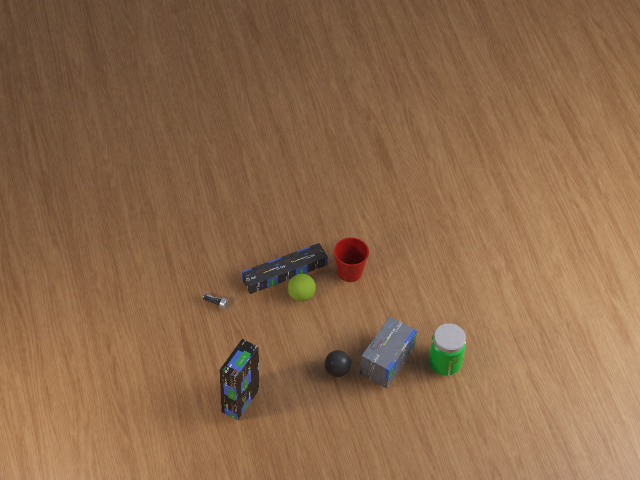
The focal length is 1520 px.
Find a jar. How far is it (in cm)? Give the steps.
Pixel: (447, 349)
Edge pixels: (430, 346), (463, 352)
Size in pixels = sqrt((463 - 430)**2 + (352 - 346)**2) = 34 px
Real size ~ 7.0 cm
Distance = focal length * real size / size in pixels = 1520 * 7.0 / 34 = 312.9 cm
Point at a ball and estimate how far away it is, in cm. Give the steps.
Pixel: (337, 363)
Edge pixels: (337, 350), (337, 376)
Size in pixels = 376 - 350 = 26 px
Real size ~ 5.4 cm
Distance = focal length * real size / size in pixels = 1520 * 5.4 / 26 = 315.7 cm
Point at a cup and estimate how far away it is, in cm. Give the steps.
Pixel: (351, 258)
Edge pixels: (351, 237), (351, 281)
Size in pixels = 281 - 237 = 44 px
Real size ~ 9.7 cm
Distance = focal length * real size / size in pixels = 1520 * 9.7 / 44 = 335.1 cm
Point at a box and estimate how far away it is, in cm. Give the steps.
Pixel: (388, 352)
Edge pixels: (369, 378), (406, 325)
Size in pixels = sqrt((406 - 369)**2 + (378 - 325)**2) = 65 px
Real size ~ 13.7 cm
Distance = focal length * real size / size in pixels = 1520 * 13.7 / 65 = 320.4 cm
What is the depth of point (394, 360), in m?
3.15
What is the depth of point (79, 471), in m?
3.06
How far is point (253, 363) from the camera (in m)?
3.07
